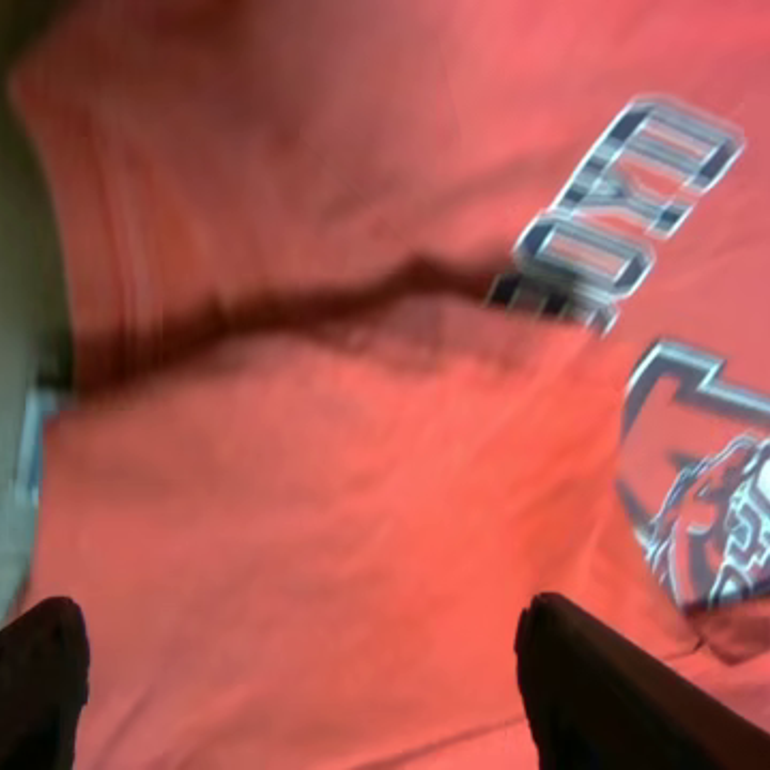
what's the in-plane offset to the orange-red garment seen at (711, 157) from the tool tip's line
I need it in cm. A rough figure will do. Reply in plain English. The lateral and vertical move bringing the gripper in line with the orange-red garment seen at (711, 157) is 12 cm right and 4 cm up.
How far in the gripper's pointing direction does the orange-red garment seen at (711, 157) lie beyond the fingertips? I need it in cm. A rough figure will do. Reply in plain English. The orange-red garment seen at (711, 157) lies ahead of the gripper tips, along the gripper axis, by 15 cm.
